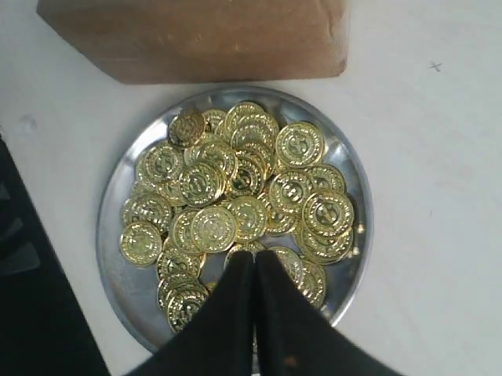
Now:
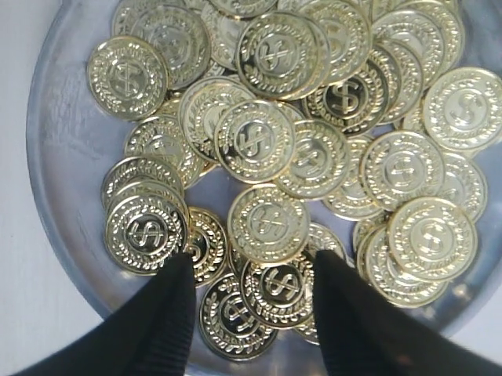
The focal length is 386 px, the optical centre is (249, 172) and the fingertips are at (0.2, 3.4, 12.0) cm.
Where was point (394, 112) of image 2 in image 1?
[269, 169]
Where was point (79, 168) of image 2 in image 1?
[142, 302]
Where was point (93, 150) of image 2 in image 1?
[144, 289]
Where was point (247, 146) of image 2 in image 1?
[211, 234]
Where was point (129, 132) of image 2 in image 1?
[156, 268]
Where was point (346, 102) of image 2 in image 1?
[243, 181]
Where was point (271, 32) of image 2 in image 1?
[189, 177]
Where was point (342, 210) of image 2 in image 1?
[279, 231]
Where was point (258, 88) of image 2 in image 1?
[200, 204]
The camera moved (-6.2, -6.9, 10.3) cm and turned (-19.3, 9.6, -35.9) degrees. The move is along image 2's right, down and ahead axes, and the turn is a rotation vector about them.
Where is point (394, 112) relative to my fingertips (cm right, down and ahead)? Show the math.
In image 1: (269, 169)
Lens distortion: small
With the camera's turn undone = (269, 169) rotated by (19.3, -9.6, 35.9) degrees = (247, 35)
Disparity in x = 247 - 394 = -147 px
Pixels from centre = 247 - 249 = -2 px
Depth = (focal length × move right - pixels from centre × move ahead) / disparity = (386 × (-6.2) - (-2) × 10.3) / (-147) = (-2393.2 - (-20.6)) / (-147) = -2372.6 / (-147) = 16.1 cm
Right of the camera = (x - centre x) × depth / focal length = (394 - 249) × 16.1 / 386 = 6.0 cm
Down from the camera = (y - centre y) × depth / focal length = (112 - 172) × 16.1 / 386 = -2.5 cm
From the fingertips = (right, down, depth) - fingertips = (6.0, -2.5, 16.1) - (0.2, 3.4, 12.0) = (5.8, -5.9, 4.1) cm
Between the fingers? no
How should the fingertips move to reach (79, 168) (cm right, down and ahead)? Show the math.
In image 1: (142, 302)
Lens distortion: small
With the camera's turn undone = (142, 302) rotated by (19.3, -9.6, 35.9) degrees = (56, 69)
Disparity in y = 69 - 168 = -99 px
Pixels from centre = 69 - 172 = -103 px
Depth = (focal length × move down - pixels from centre × move ahead) / disparity = (386 × (-6.9) - (-103) × 10.3) / (-99) = (-2663.4 - (-1060.9)) / (-99) = -1602.5 / (-99) = 16.2 cm
Right of the camera = (x - centre x) × depth / focal length = (79 - 249) × 16.2 / 386 = -7.1 cm
Down from the camera = (y - centre y) × depth / focal length = (168 - 172) × 16.2 / 386 = -0.2 cm
From the fingertips = (right, down, depth) - fingertips = (-7.1, -0.2, 16.2) - (0.2, 3.4, 12.0) = (-7.3, -3.6, 4.2) cm
Between the fingers? no
